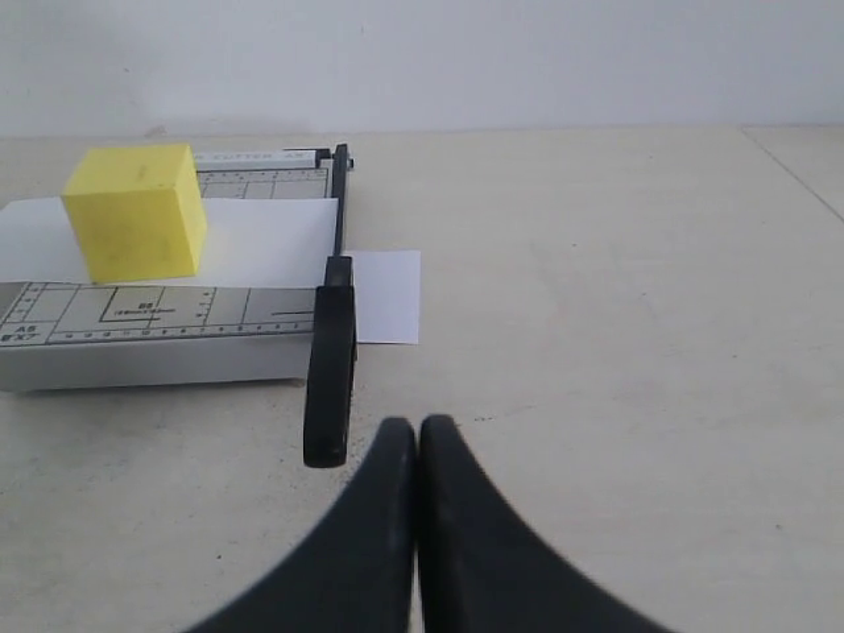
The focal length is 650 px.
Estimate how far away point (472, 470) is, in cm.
9.5
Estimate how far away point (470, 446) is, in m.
0.34
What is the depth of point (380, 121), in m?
0.66
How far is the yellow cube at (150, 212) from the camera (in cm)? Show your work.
Physical span ≈ 7.5 cm
Opposite edges: (68, 217), (201, 209)
Span in the image = √((201 - 68)² + (217 - 209)²) = 133 px
Depth = focal length × physical span / span in the image = 650 × 7.5 / 133 = 36.7 cm
